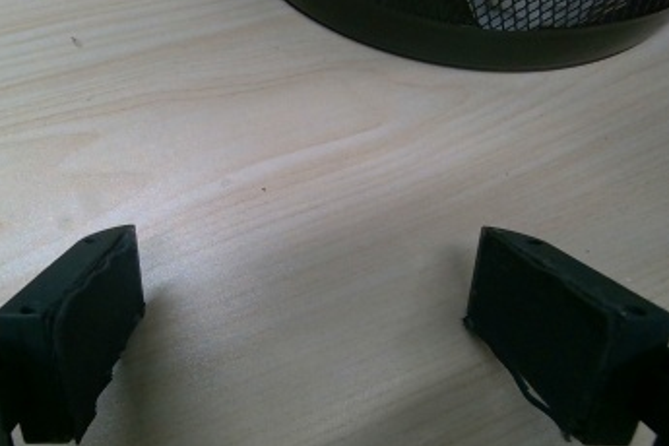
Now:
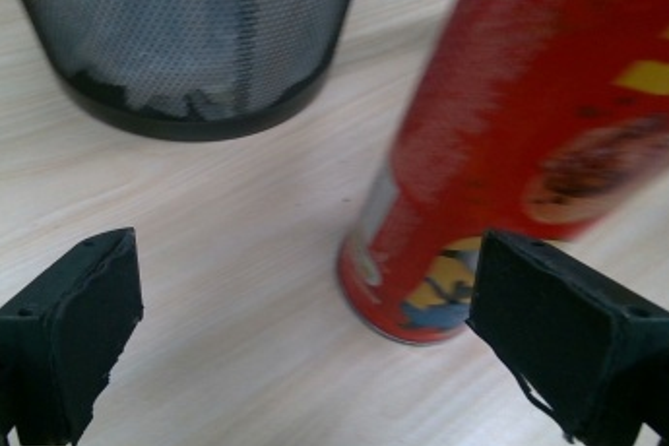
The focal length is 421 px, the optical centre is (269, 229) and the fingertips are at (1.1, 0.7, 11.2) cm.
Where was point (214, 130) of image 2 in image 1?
[505, 51]
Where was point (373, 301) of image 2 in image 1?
out of view
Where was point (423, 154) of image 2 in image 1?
out of view
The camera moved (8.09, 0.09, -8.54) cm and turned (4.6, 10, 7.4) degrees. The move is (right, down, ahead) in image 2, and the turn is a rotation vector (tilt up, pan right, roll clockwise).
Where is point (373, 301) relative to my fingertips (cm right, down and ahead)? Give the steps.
Match in image 1: out of view, so can't triangulate
Depth: about 17.9 cm
Right of the camera = (x - centre x) * depth / focal length = (373 - 269) * 17.9 / 421 = 4.4 cm
Down from the camera = (y - centre y) * depth / focal length = (301 - 229) * 17.9 / 421 = 3.1 cm
Offset = (right, down, depth) - fingertips = (4.4, 3.1, 17.9) - (1.1, 0.7, 11.2) = (3.3, 2.4, 6.7) cm
Is that point where the fingertips would close? no
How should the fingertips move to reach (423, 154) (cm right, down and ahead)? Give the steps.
Match in image 1: out of view, so can't triangulate
Depth: about 12.8 cm
Right of the camera = (x - centre x) * depth / focal length = (423 - 269) * 12.8 / 421 = 4.7 cm
Down from the camera = (y - centre y) * depth / focal length = (154 - 229) * 12.8 / 421 = -2.3 cm
Offset = (right, down, depth) - fingertips = (4.7, -2.3, 12.8) - (1.1, 0.7, 11.2) = (3.6, -3.0, 1.6) cm
Is that point where the fingertips would close? no
